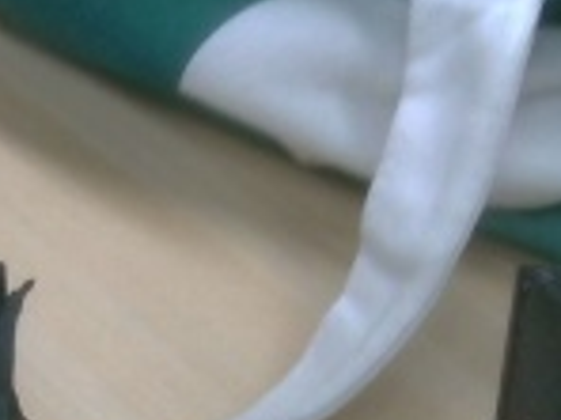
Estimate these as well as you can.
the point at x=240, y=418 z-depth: 16 centimeters
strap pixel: x=365, y=278
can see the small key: no
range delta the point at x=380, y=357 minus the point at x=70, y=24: -4 centimeters
